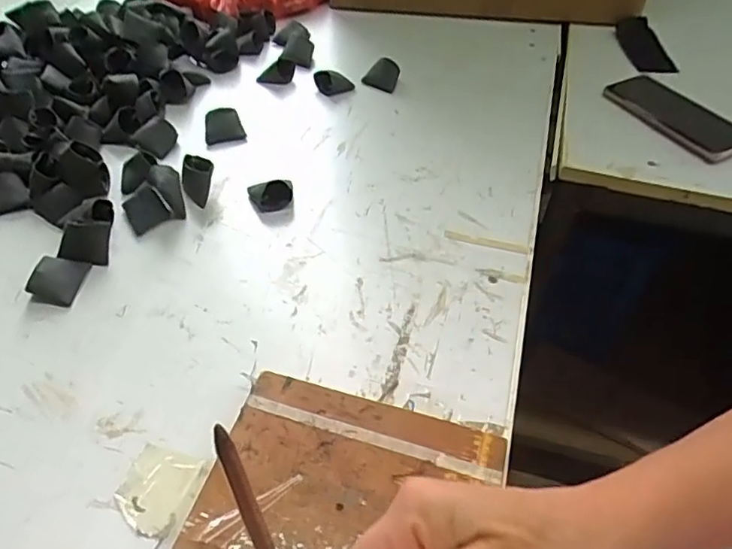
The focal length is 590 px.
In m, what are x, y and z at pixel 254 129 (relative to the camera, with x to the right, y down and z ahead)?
(-0.124, -0.160, 0.655)

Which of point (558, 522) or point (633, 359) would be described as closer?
point (558, 522)

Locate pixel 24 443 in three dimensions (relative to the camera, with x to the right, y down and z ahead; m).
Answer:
(-0.229, 0.113, 0.397)

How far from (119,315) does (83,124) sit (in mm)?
251

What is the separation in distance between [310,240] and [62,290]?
0.21 meters

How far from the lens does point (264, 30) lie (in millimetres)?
782

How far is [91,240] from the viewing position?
19.94 inches

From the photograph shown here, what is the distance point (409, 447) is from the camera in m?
0.39

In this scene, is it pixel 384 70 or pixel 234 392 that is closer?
pixel 234 392

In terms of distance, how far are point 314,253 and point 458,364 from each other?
0.17 metres

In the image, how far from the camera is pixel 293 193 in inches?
22.86

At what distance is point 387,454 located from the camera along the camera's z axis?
0.39 metres

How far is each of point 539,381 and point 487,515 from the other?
0.84 metres

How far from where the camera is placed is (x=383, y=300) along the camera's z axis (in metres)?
0.49

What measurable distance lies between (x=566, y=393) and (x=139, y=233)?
77.0 cm

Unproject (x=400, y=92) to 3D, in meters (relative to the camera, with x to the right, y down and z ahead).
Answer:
(0.042, -0.222, 0.725)

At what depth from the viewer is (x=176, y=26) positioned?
0.74 m

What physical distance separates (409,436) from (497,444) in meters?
0.06

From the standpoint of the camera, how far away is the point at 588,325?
34.82 inches

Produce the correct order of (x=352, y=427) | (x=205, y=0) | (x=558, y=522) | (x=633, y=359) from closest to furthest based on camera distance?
1. (x=558, y=522)
2. (x=352, y=427)
3. (x=205, y=0)
4. (x=633, y=359)

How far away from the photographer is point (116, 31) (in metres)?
0.70

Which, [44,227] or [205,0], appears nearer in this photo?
[44,227]

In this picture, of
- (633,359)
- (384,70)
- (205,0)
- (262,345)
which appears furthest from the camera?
(633,359)
